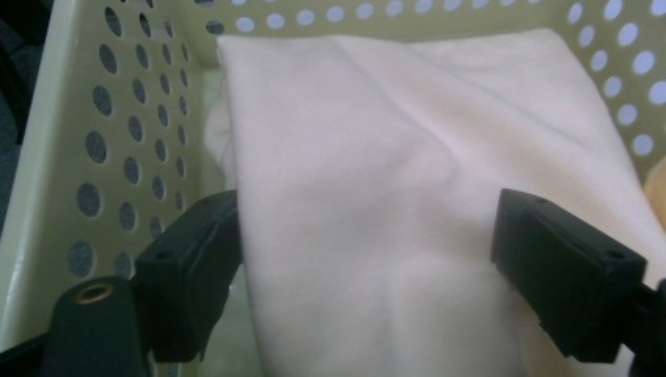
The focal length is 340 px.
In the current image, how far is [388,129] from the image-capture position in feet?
0.329

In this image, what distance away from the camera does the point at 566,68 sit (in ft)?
0.472

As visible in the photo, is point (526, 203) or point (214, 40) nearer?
point (526, 203)

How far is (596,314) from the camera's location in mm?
64

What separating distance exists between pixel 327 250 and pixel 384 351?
26mm

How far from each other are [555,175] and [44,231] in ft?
0.447

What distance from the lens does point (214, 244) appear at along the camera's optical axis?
75 mm

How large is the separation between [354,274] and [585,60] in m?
0.165

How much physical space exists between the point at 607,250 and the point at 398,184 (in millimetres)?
47

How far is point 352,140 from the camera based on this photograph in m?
0.095

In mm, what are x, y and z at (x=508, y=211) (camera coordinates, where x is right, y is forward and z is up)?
(45, 88, -6)

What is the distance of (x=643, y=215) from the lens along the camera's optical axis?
0.100 meters

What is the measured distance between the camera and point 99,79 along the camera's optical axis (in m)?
0.095

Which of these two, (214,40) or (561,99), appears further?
(214,40)

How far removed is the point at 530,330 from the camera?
0.287ft

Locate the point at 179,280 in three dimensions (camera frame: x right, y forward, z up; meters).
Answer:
(-0.028, 0.061, -0.017)

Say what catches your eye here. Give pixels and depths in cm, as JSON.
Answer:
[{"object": "folded cream cloth", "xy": [409, 195], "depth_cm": 9.4}]

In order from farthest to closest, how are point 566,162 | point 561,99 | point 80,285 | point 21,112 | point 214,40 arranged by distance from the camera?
point 21,112, point 214,40, point 561,99, point 566,162, point 80,285
